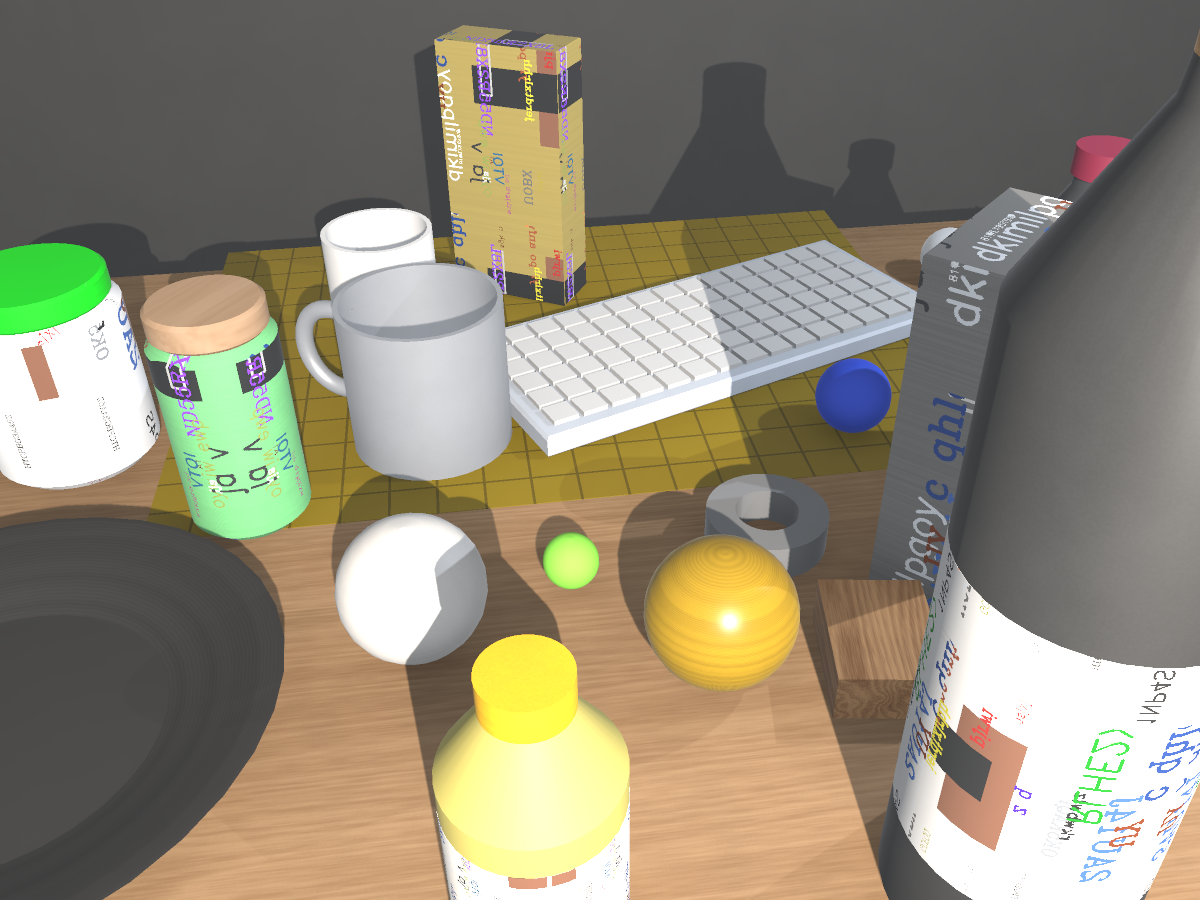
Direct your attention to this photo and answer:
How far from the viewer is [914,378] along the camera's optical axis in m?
0.461

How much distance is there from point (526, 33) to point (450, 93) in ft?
0.204

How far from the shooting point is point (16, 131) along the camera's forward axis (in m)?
1.040

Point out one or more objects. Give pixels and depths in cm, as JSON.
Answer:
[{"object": "keyboard", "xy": [697, 342], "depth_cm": 69.7}, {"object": "mug", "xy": [419, 382], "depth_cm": 57.4}]

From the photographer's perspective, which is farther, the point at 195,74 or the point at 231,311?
the point at 195,74

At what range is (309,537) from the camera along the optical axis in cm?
57.2

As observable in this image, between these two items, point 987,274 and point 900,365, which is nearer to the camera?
point 987,274

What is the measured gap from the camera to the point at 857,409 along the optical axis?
616 millimetres

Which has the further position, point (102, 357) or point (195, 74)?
point (195, 74)

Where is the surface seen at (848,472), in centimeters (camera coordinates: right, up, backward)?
(13.7, -1.2, -61.1)

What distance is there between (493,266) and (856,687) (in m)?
0.435

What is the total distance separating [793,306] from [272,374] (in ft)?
1.169

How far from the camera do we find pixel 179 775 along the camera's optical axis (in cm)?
43.4

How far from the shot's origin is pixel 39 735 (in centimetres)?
46.2

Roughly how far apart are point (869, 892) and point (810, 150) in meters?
0.896

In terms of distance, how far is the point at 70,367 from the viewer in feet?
1.863

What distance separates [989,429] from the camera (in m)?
0.287

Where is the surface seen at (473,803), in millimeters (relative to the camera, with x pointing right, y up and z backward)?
(-36, -101, -317)
